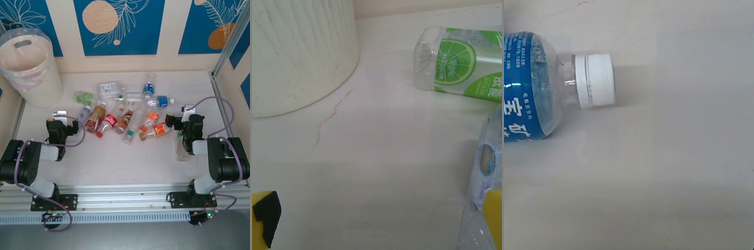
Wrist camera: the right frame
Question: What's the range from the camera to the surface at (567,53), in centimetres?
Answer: 27 centimetres.

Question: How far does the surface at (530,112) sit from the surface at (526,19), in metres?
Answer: 0.16 metres.

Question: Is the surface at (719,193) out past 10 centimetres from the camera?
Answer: Yes.

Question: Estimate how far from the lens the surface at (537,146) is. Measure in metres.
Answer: 0.21 metres.

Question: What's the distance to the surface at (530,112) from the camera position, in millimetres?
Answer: 176 millimetres.

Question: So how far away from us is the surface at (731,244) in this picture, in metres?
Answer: 0.17 metres.

